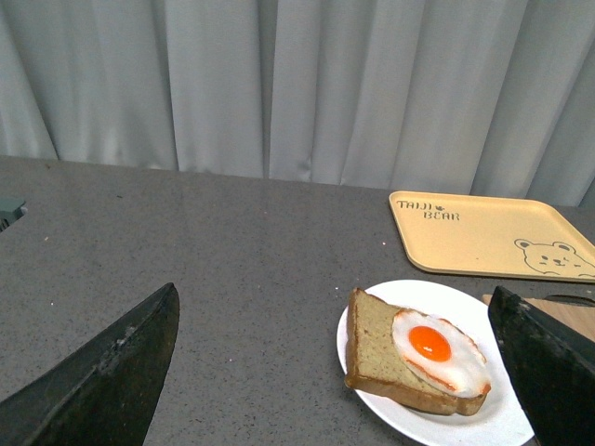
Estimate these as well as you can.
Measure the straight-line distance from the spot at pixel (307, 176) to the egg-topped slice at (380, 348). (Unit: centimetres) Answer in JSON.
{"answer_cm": 44.7}
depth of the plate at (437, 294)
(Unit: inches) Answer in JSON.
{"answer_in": 18.0}
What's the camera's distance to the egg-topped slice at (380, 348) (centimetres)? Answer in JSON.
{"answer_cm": 35.9}
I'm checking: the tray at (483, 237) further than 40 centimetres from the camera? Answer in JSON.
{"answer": true}
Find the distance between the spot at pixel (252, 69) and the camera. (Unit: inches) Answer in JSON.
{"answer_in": 24.8}
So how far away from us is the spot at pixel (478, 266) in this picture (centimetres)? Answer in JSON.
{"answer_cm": 54.4}
